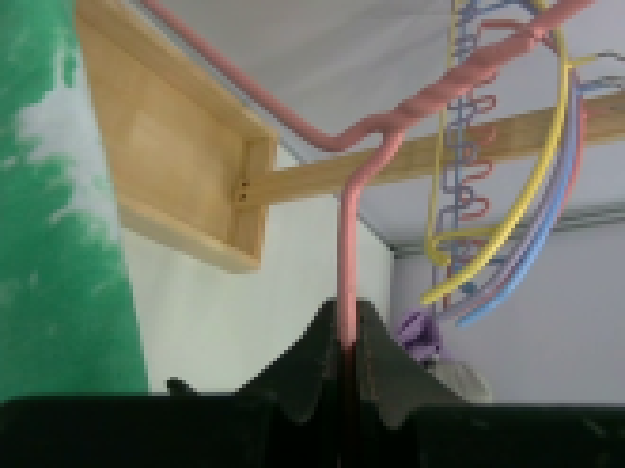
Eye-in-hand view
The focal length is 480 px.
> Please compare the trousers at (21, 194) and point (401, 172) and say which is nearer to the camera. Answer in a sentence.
The trousers at (21, 194) are closer.
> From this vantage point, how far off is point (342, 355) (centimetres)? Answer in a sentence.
It's about 9.7 cm away.
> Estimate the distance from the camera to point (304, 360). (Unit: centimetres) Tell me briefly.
9.1 cm, roughly.
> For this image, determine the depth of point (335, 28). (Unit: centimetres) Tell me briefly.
68.9 cm from the camera.
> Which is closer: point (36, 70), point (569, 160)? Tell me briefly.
Going with point (36, 70).
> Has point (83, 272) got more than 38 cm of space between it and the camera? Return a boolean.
false
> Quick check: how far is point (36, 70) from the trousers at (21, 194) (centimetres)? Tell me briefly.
Straight line: 5.2 cm.
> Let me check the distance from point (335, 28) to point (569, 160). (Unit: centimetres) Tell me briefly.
Approximately 42.1 cm.
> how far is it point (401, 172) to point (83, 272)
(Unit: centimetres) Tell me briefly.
Around 45.4 cm, point to point.
